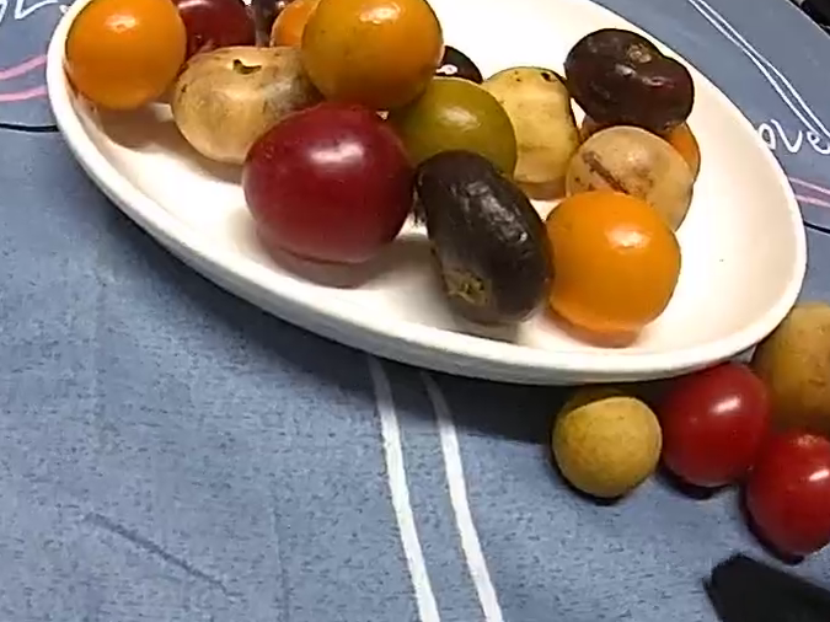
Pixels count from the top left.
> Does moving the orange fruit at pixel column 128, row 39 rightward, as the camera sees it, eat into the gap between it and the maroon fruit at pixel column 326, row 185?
yes
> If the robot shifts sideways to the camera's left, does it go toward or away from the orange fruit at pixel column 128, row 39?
toward
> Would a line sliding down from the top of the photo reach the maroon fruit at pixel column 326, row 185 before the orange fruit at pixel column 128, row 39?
no
